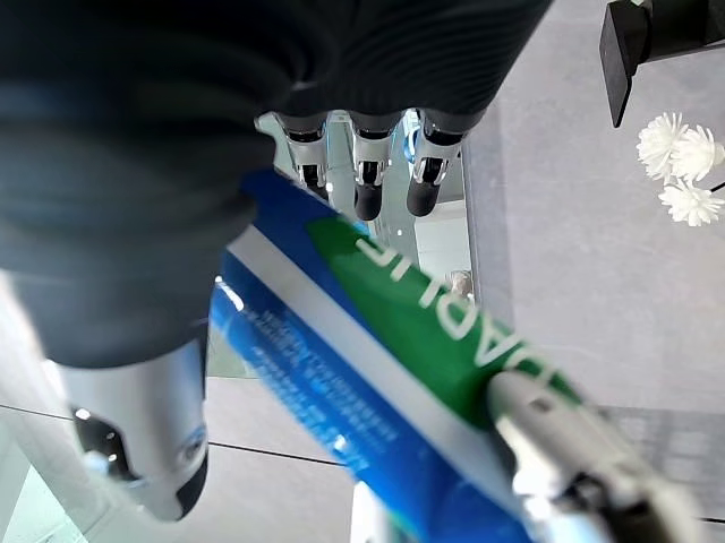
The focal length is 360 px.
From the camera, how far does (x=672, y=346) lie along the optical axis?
431 millimetres

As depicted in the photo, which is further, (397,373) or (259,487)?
(259,487)

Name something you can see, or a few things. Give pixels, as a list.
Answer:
- tube [374, 373]

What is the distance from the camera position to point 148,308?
7.0 centimetres

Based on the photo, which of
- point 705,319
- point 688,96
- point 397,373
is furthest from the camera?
point 705,319

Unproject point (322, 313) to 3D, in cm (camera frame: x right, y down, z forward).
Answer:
(-0.6, 0.6, 9.3)

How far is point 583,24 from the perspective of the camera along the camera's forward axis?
0.355 metres

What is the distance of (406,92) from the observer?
0.299 ft

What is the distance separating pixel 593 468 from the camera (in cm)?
7.1

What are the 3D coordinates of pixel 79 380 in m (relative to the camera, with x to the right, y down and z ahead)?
(-0.053, 0.018, 0.073)

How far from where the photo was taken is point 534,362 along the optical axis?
3.78 inches

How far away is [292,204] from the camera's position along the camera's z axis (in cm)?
10.5

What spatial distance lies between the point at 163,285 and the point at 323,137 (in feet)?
0.334

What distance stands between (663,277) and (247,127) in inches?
20.33

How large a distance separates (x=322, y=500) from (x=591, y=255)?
0.698 metres

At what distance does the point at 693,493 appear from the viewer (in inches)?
19.26

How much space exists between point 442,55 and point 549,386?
0.081 m

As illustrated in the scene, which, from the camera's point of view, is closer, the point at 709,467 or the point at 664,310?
the point at 664,310
